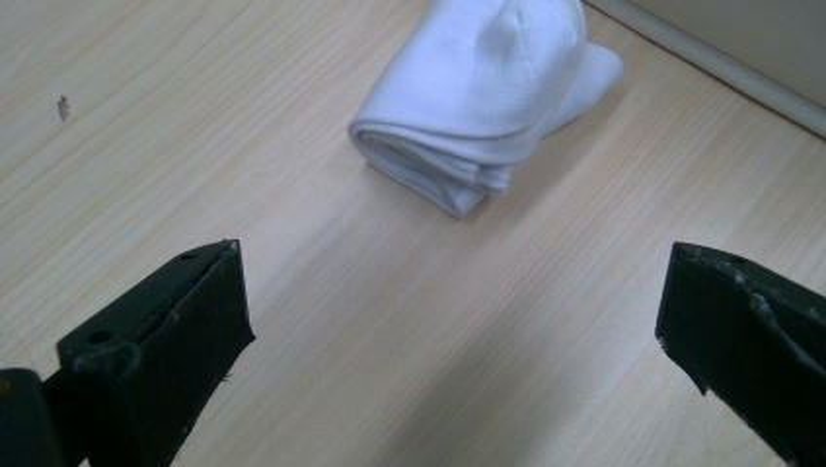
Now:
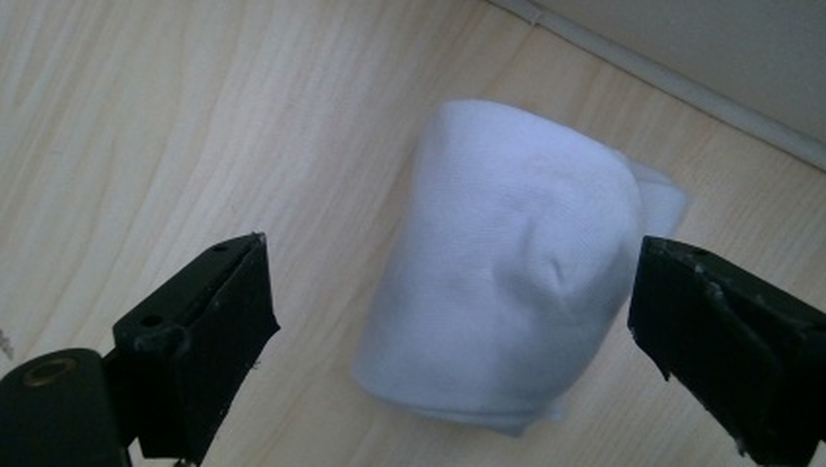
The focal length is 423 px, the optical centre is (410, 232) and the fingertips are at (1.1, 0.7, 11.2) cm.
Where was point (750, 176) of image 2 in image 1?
[672, 79]
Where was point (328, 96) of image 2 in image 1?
out of view
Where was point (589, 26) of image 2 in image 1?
out of view
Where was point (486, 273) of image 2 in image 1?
[470, 39]
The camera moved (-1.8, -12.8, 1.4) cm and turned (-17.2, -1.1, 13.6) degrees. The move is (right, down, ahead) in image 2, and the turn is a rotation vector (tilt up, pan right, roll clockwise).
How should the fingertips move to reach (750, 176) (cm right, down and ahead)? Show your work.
Same point in image 1: (672, 79)
Lens distortion: small
Corrected for the turn = (672, 79) rotated by (17.2, 1.1, -13.6) degrees = (669, -168)
Shift in y = -168 − 176 = -344 px
Pixels from centre = -168 − 232 = -400 px
Depth = (focal length × move down − pixels from centre × move ahead) / shift = (423 × (-12.8) − (-400) × 1.4) / (-344) = (-5414.4 − (-560)) / (-344) = -4854.4 / (-344) = 14.1 cm
Right of the camera ≈ 11.5 cm
Down from the camera ≈ -1.9 cm
Offset = (right, down, depth) − fingertips = (11.5, -1.9, 14.1) − (1.1, 0.7, 11.2) = (10.4, -2.6, 2.9) cm
Would closing now pinch that exact spot? no
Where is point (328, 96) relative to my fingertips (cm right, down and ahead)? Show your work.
Same point in image 1: out of view, so can't triangulate
Depth ≈ 15.8 cm
Right of the camera = (x − centre x) × depth / focal length = (328 − 410) × 15.8 / 423 = -3.1 cm
Down from the camera = (y − centre y) × depth / focal length = (96 − 232) × 15.8 / 423 = -5.1 cm
Offset = (right, down, depth) − fingertips = (-3.1, -5.1, 15.8) − (1.1, 0.7, 11.2) = (-4.2, -5.8, 4.6) cm
Would closing now pinch that exact spot? no
